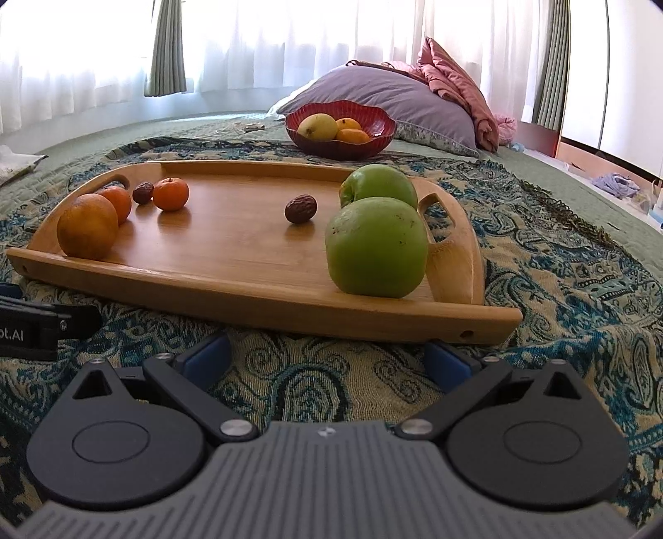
**Question:** I'd like to know the width of the green fruit at (376, 242). Use cm.
**Answer:** Around 5.2 cm.

**Question:** Which sits further from the lens, the patterned cloth or the purple pillow?
**Answer:** The purple pillow.

**Question:** How far back from the lens is the red bowl in cm?
**Answer:** Around 59.6 cm.

